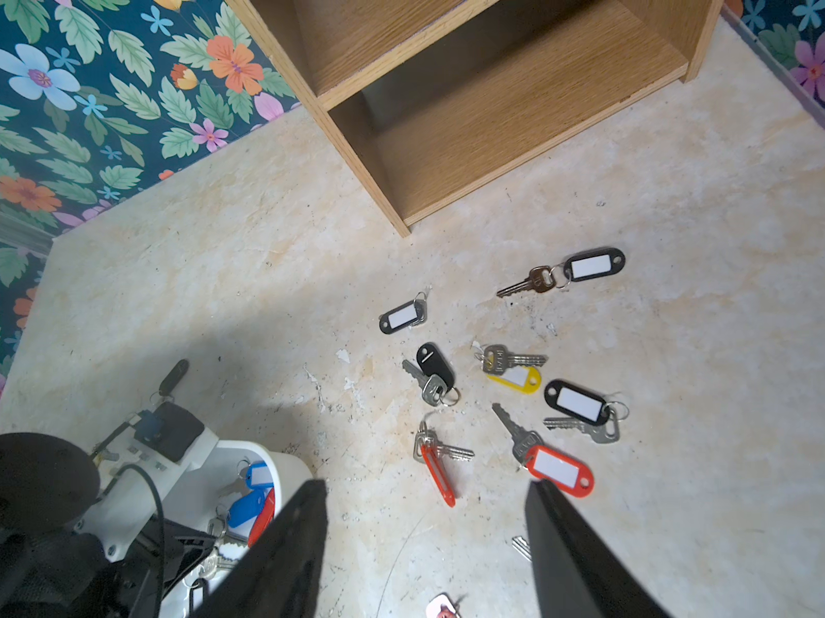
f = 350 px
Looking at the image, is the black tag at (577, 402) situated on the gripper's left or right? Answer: Right
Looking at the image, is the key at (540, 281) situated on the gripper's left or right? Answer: Right
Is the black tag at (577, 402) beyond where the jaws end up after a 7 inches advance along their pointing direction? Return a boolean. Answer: False
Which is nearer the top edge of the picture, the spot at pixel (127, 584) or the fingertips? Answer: The fingertips
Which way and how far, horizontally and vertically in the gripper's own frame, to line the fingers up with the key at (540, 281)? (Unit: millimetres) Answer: Right: 110 millimetres and down: 38 millimetres
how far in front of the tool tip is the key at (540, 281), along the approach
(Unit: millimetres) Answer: 228 millimetres
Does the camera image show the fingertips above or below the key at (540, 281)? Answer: Below
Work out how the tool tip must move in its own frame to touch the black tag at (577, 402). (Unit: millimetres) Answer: Right: 124 millimetres, down: 98 millimetres and forward: 147 millimetres
